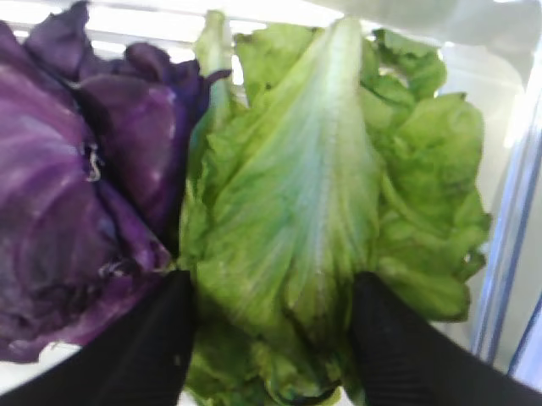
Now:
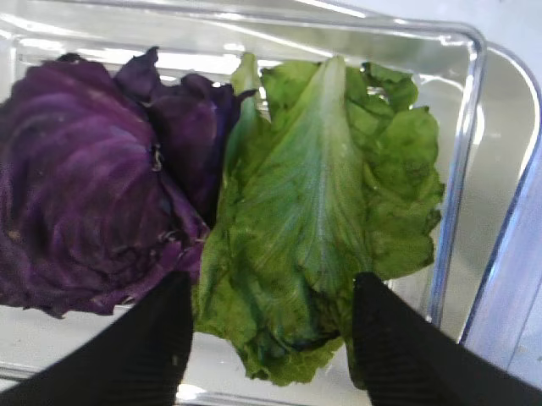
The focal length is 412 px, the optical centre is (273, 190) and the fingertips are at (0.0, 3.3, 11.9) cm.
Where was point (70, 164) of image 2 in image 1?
out of view
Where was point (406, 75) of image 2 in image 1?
[433, 48]
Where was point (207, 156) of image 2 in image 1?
[163, 162]
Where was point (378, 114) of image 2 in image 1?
[394, 101]
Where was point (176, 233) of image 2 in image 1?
[125, 264]
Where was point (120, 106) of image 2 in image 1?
[36, 90]
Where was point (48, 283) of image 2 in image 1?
out of view
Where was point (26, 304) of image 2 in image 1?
out of view
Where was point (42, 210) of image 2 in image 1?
out of view
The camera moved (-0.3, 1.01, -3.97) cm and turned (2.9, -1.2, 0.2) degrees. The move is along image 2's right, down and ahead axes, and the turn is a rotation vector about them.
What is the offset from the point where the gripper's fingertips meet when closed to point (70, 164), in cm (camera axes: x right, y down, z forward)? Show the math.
Match in image 1: out of view, so can't triangulate
Depth by eye ≈ 14.6 cm
Right of the camera = (x − centre x) × depth / focal length = (70 − 273) × 14.6 / 412 = -7.2 cm
Down from the camera = (y − centre y) × depth / focal length = (164 − 190) × 14.6 / 412 = -0.9 cm
Offset = (right, down, depth) − fingertips = (-7.2, -0.9, 14.6) − (0.0, 3.3, 11.9) = (-7.2, -4.2, 2.7) cm
Would closing now pinch that exact spot? no
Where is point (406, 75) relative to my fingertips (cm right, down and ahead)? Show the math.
Match in image 1: (433, 48)
Lens distortion: small
With the camera's turn undone = (433, 48) rotated by (-2.9, 1.2, -0.2) degrees = (440, 69)
Parallax in x = 440 − 406 = 34 px
Pixels from centre = 440 − 273 = 167 px
Depth = (focal length × move right − pixels from centre × move ahead) / parallax = (412 × (-0.3) − 167 × (-3.97)) / 34 = (-123.6 − (-662.99)) / 34 = 539.39 / 34 = 15.9 cm
Right of the camera = (x − centre x) × depth / focal length = (406 − 273) × 15.9 / 412 = 5.1 cm
Down from the camera = (y − centre y) × depth / focal length = (75 − 190) × 15.9 / 412 = -4.4 cm
Offset = (right, down, depth) − fingertips = (5.1, -4.4, 15.9) − (0.0, 3.3, 11.9) = (5.1, -7.7, 4.0) cm
Would closing now pinch that exact spot? no
